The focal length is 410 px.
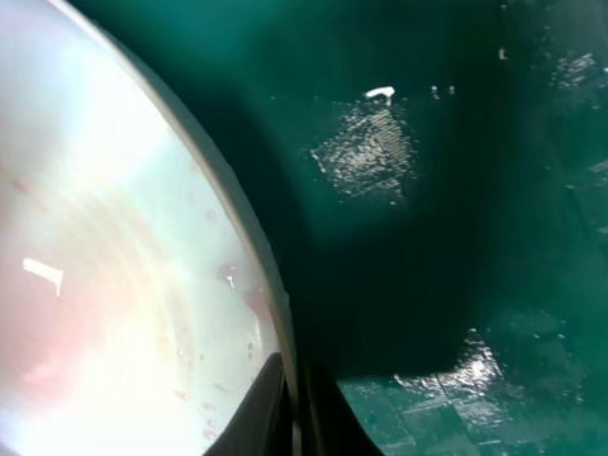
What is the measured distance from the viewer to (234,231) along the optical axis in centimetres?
9.3

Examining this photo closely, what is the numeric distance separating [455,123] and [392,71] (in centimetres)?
1.5

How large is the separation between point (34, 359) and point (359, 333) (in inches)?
4.22

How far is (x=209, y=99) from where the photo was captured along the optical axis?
8.6 cm

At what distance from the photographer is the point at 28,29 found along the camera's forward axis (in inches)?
3.63

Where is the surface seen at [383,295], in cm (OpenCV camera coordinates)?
(1.7, 1.5, 8.9)

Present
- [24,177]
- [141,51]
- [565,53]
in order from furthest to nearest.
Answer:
[24,177] → [141,51] → [565,53]

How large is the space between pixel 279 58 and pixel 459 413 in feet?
0.284

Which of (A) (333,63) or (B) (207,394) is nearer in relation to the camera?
(A) (333,63)

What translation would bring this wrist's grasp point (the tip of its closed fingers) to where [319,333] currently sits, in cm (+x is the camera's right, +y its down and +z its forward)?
(0.6, -1.0, 0.1)

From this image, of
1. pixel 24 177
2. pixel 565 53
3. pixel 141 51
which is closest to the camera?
pixel 565 53

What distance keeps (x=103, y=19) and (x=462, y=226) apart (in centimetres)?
8.7

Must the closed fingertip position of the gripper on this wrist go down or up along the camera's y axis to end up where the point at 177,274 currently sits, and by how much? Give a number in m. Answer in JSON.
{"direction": "up", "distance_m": 0.023}

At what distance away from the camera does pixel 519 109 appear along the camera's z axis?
0.231 feet

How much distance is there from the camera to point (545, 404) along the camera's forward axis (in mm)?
88

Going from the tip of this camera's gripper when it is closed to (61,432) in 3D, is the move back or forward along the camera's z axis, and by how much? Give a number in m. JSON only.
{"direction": "forward", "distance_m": 0.039}

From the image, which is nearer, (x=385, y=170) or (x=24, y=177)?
(x=385, y=170)

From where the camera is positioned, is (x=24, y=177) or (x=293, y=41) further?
(x=24, y=177)

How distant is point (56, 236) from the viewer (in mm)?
112

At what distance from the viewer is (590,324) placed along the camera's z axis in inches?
3.13

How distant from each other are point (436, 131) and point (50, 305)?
11.8 centimetres

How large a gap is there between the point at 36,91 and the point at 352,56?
0.079 m

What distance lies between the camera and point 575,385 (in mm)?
84

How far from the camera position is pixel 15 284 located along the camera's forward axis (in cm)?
12.3

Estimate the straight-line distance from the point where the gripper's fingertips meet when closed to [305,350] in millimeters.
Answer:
7

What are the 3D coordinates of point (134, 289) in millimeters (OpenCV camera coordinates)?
(-46, 17, 110)

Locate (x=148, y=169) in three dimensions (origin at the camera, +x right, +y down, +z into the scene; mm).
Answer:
(-36, -14, 95)
